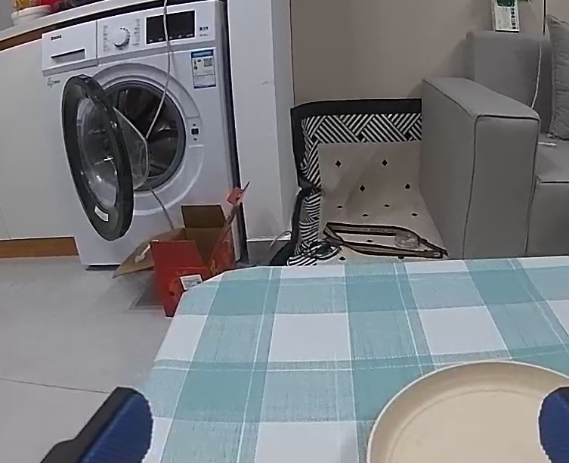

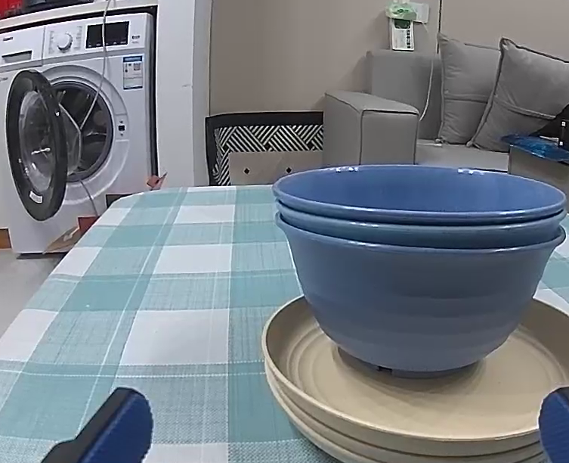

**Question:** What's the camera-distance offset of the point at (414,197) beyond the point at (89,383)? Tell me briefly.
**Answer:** The point at (414,197) sits 0.04 m further back.

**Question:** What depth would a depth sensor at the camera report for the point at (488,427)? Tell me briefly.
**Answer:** Maybe 0.20 m.

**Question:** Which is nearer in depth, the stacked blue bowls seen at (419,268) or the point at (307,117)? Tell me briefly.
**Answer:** The stacked blue bowls seen at (419,268) is in front.

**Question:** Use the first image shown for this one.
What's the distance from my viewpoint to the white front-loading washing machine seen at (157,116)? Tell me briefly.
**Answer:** Estimated at 1.33 m.

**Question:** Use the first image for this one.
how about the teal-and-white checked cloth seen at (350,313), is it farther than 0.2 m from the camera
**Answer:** Yes

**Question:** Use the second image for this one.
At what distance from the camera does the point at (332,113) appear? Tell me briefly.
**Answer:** It's roughly 1.79 m from the lens.

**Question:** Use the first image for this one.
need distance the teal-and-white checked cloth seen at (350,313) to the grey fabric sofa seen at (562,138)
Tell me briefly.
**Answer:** Around 1.42 m.

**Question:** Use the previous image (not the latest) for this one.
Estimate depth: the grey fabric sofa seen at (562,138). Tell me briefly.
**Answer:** Roughly 1.45 m from the viewpoint.

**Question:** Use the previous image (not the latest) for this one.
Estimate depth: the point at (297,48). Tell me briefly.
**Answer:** About 1.77 m.

